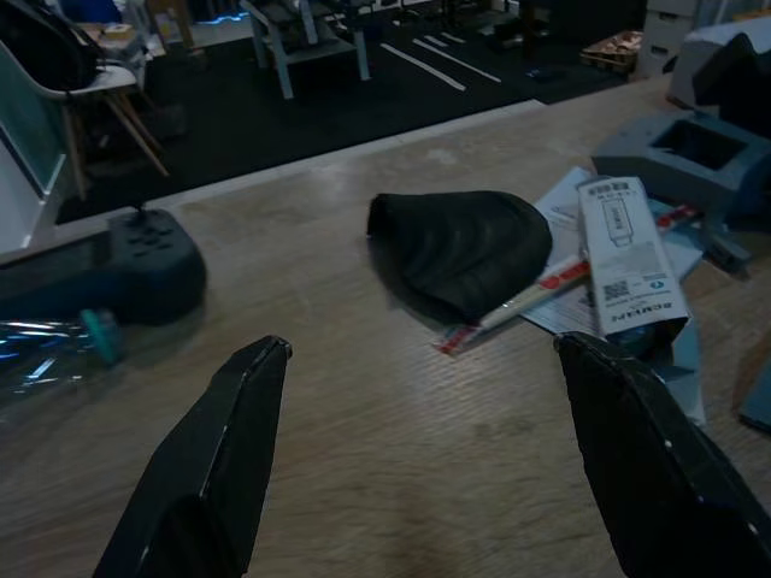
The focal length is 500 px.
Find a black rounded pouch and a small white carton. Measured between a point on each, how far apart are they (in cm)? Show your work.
Black rounded pouch: at (464, 247), depth ≈ 27.2 cm
Small white carton: at (627, 253), depth ≈ 22.2 cm
Difference in the image plane ≈ 6.6 cm
Depth difference = 27.2 - 22.2 = 5.0 cm
Distance = √(difference in the image plane² + depth difference²) = √(6.6² + 5.0²) = 8.3 cm
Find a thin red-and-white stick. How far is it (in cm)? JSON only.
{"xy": [512, 307], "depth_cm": 24.3}
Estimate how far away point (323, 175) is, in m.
0.386
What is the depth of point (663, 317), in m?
0.183
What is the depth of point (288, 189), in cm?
37.1
